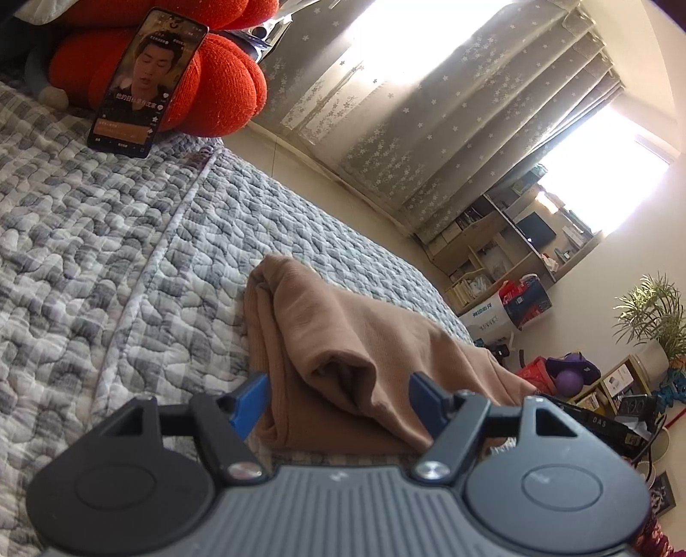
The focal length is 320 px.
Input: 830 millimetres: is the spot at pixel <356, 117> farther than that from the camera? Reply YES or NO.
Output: YES
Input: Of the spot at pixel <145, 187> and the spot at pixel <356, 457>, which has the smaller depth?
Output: The spot at pixel <356, 457>
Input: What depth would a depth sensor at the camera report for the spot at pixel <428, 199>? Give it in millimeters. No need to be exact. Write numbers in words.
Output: Two thousand two hundred ninety-two millimetres
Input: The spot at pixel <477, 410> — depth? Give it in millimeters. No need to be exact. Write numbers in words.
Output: Eighty-four millimetres
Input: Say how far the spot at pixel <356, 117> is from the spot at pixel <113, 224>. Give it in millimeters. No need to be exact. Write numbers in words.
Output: One thousand nine hundred seventy-six millimetres
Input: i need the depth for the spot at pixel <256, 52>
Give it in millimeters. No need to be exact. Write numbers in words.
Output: Five hundred nineteen millimetres
